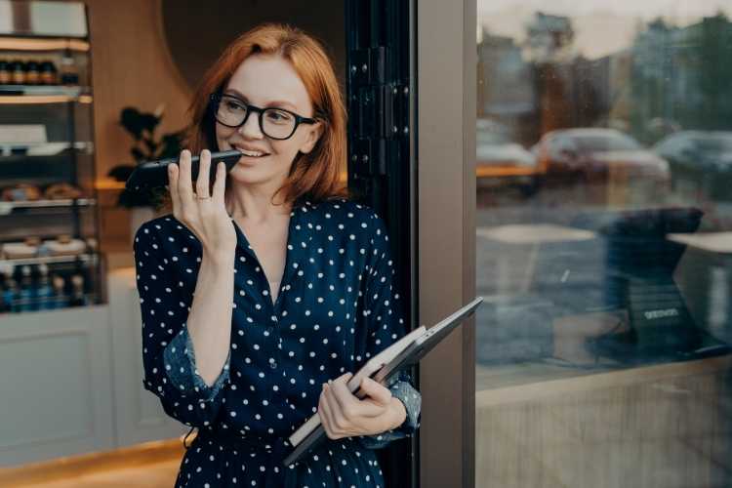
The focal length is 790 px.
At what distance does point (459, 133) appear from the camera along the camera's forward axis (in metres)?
1.29

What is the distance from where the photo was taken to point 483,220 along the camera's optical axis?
143 centimetres

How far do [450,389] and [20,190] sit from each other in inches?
96.6

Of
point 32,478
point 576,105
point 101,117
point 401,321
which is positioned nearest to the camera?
point 401,321

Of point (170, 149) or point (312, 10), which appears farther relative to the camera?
point (312, 10)

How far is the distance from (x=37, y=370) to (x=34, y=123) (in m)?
1.01

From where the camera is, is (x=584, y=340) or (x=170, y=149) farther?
(x=170, y=149)

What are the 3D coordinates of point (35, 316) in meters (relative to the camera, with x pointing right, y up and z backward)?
(-1.29, -0.28, -3.07)

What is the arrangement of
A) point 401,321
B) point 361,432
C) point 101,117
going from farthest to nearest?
point 101,117, point 401,321, point 361,432

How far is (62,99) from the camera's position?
313 cm

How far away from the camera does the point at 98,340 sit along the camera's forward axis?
10.5 ft

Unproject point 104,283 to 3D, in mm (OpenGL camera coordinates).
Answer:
(-1074, -163, -3234)

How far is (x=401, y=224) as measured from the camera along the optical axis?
4.22ft

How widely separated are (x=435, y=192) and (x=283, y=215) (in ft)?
0.82

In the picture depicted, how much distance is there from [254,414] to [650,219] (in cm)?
92

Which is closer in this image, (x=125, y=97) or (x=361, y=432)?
(x=361, y=432)

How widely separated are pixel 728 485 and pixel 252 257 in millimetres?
1219

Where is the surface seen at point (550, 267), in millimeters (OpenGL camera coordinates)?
(368, -48, -1564)

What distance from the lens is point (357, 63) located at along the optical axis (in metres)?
1.33

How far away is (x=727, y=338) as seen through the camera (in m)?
1.63

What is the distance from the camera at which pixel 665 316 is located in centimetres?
162

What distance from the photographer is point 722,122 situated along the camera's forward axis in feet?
5.22

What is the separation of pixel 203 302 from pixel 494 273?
2.11 ft
